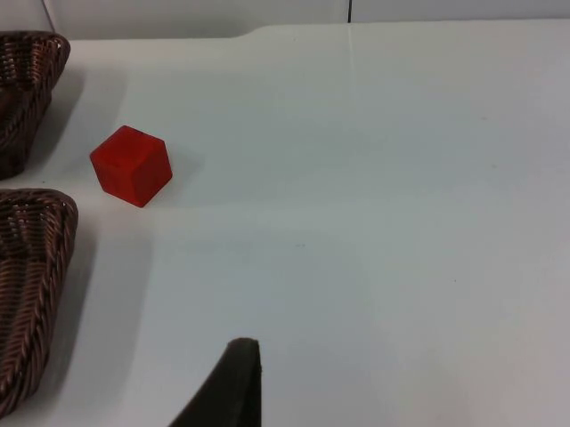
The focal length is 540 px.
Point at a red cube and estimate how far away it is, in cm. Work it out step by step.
Pixel: (130, 165)
Edges: (105, 191), (158, 138)
Apparent size = sqrt((158 - 105)^2 + (191 - 138)^2) = 75 px
Real size: about 7.5 cm
Depth = focal length * real size / apparent size = 540 * 7.5 / 75 = 54.0 cm
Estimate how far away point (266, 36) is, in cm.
71.3
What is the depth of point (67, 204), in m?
0.438
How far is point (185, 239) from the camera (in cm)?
49.7
